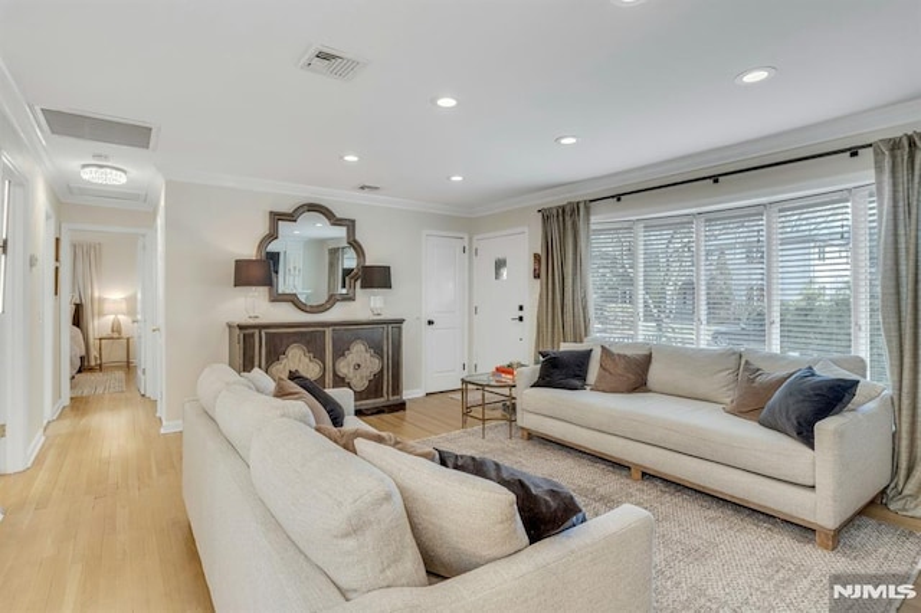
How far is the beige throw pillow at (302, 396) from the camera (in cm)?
224.2
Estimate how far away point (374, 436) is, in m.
1.518
